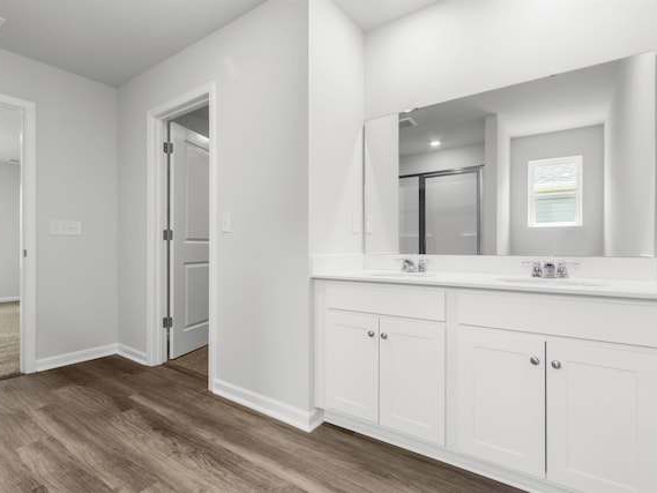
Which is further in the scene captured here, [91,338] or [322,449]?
[91,338]

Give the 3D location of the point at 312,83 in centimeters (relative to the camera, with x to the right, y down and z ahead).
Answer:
(-9, -90, 192)

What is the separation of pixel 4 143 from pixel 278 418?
5203 mm

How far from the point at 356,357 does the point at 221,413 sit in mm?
936

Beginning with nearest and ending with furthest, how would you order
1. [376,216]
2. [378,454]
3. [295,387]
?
1. [378,454]
2. [295,387]
3. [376,216]

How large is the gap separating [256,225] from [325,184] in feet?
1.64

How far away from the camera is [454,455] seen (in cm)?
154

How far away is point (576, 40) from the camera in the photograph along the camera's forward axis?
1.67 m

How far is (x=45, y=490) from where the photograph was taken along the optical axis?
142 cm

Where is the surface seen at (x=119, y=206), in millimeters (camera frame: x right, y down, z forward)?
(-1945, -376, 3250)

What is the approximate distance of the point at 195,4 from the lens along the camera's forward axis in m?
2.12

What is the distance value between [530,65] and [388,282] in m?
1.38

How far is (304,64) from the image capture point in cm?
191

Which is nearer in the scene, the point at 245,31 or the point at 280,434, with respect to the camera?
the point at 280,434

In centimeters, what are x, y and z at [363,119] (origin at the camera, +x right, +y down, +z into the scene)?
(24, -87, 236)

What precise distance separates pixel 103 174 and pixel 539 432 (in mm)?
3689

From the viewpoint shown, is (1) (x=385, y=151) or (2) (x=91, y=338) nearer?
(1) (x=385, y=151)

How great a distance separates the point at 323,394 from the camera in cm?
190

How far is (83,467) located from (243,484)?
29.7 inches

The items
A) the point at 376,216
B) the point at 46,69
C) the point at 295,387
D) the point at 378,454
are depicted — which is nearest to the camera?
the point at 378,454

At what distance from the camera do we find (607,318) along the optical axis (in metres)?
1.19

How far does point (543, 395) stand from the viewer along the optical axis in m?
1.29

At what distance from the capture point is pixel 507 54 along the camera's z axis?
186cm
